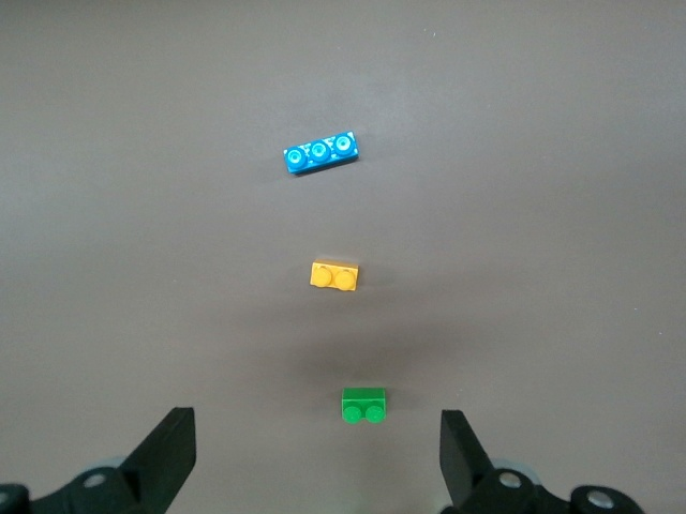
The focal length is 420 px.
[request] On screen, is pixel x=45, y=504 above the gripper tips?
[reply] No.
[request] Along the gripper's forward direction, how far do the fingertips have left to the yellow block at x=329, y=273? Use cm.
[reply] 40.1 cm along the approach axis.
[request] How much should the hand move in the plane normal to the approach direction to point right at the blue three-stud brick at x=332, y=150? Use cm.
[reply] It's 0.8 cm to the left and 17.2 cm up.
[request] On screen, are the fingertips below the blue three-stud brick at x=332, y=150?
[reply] Yes.
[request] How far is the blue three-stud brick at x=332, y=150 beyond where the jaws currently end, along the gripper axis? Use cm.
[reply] Still 38.6 cm.
